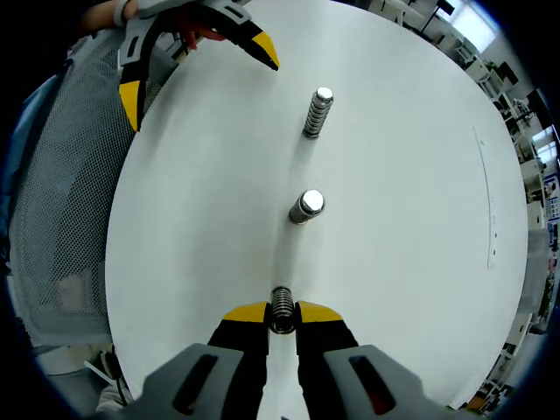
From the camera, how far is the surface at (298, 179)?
Close to 164 mm.
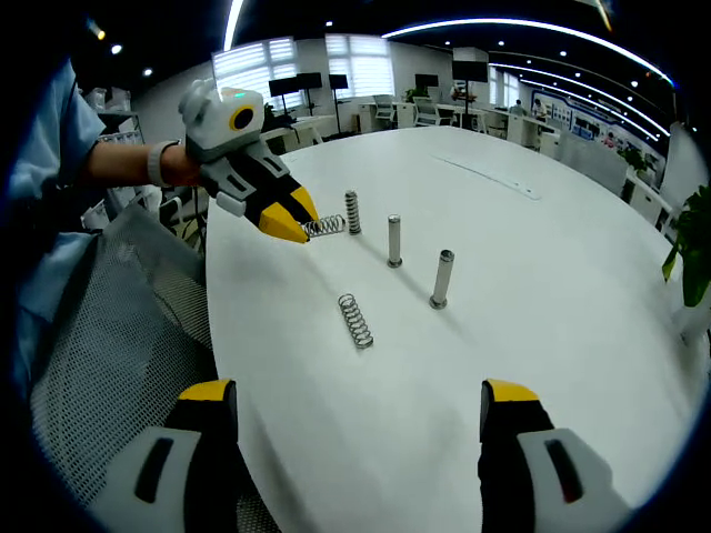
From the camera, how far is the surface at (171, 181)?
Close to 199 mm.
